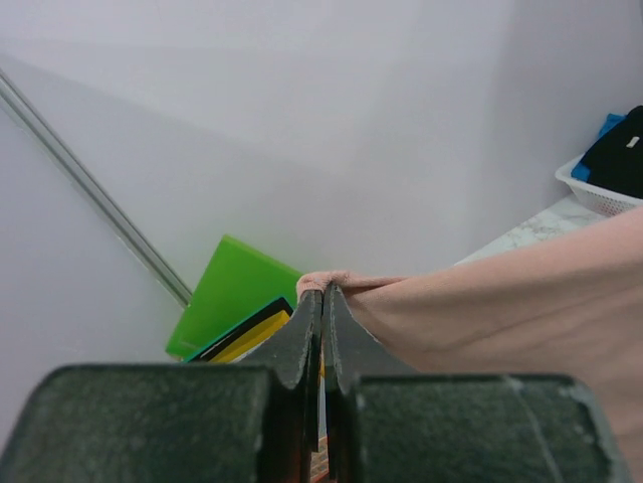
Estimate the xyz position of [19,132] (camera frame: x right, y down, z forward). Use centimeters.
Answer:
(-54.7, -19.6, 69.3)

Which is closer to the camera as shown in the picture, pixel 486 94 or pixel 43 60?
pixel 43 60

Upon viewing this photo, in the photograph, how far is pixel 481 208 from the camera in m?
0.965

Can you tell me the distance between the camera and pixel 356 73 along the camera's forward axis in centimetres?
79.5

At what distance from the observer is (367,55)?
785 millimetres

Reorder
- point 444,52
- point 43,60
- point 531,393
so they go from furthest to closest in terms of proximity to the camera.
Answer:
point 444,52 > point 43,60 > point 531,393

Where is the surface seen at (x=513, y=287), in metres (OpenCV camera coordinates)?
(0.069, 0.016, 0.144)

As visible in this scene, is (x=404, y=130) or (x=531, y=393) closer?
(x=531, y=393)

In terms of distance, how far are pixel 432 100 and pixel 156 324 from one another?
724 millimetres

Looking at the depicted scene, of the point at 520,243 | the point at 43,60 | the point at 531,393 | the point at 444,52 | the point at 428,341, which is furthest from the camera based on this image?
the point at 520,243

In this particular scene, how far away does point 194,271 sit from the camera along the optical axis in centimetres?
88.0

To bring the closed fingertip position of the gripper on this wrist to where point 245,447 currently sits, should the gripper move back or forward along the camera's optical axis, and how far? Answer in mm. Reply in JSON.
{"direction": "back", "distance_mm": 118}

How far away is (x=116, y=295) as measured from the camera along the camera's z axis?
2.228 feet

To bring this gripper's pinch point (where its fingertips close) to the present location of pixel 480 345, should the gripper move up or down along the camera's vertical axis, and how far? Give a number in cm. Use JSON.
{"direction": "down", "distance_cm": 2.3}

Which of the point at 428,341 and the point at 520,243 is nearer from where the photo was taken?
the point at 428,341

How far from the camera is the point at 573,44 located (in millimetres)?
857

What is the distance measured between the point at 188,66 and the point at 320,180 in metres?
0.339

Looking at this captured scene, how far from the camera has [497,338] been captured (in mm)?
158

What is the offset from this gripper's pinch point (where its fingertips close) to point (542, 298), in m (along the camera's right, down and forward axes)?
(0.084, 0.003, 0.000)

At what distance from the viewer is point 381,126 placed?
0.842 metres

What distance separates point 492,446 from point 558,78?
41.78 inches

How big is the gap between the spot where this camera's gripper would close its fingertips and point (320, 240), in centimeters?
76.3

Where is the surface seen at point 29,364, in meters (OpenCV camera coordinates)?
(-0.349, 0.143, 0.456)

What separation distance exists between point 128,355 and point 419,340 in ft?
1.964

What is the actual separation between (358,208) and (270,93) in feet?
1.018

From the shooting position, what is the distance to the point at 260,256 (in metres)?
0.814

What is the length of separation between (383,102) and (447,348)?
751 millimetres
